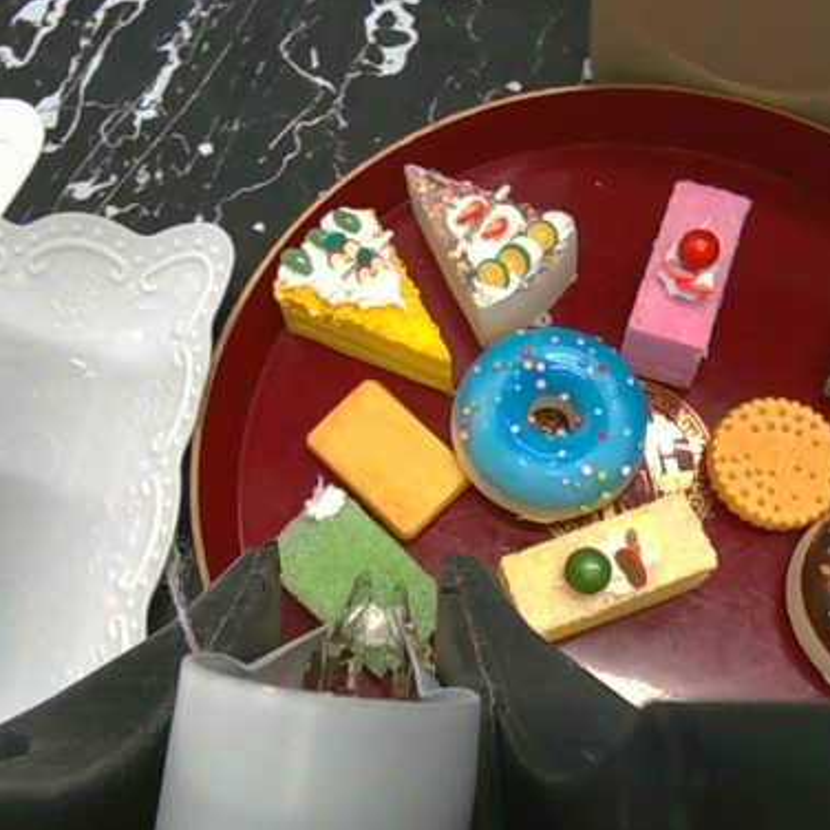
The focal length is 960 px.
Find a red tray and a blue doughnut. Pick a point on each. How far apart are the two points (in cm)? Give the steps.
Red tray: at (588, 146), depth ~ 39.2 cm
Blue doughnut: at (550, 477), depth ~ 31.7 cm
Difference across the image ~ 13.7 cm
Depth difference = 39.2 - 31.7 = 7.5 cm
Distance = sqrt(difference across the image**2 + depth difference**2) = sqrt(13.7**2 + 7.5**2) = 15.6 cm
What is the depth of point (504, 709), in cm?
8.3
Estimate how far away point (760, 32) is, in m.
0.336
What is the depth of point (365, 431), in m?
0.351
